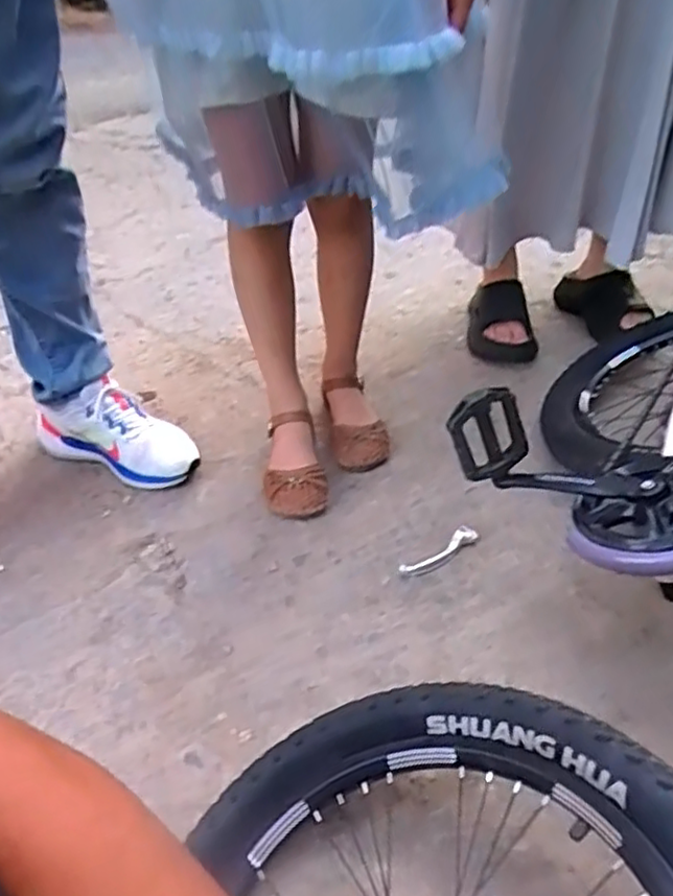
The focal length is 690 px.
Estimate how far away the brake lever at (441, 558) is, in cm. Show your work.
Opposite edges: (402, 576), (475, 530)
Actual size ~ 10.6 cm
Apparent size = sqrt((475 - 402)**2 + (576 - 530)**2) = 86 px
Distance = focal length * actual size / apparent size = 690 * 10.6 / 86 = 85.0 cm
